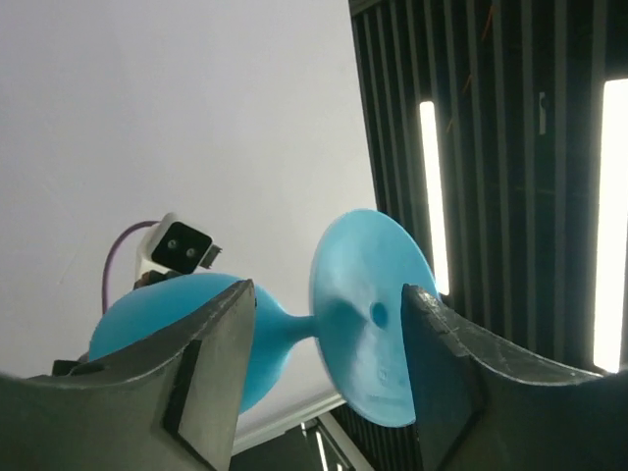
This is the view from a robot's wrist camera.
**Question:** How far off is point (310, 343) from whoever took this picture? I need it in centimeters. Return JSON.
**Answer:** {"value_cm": 90.9}

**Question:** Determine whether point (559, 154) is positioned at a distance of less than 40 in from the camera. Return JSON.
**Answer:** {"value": false}

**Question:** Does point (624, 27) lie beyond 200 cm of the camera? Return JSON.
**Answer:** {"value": false}

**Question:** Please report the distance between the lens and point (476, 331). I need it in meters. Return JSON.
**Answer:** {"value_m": 0.095}

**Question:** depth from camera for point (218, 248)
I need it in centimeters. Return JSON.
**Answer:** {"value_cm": 39.1}

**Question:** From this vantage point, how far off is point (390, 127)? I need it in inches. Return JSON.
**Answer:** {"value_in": 104.6}

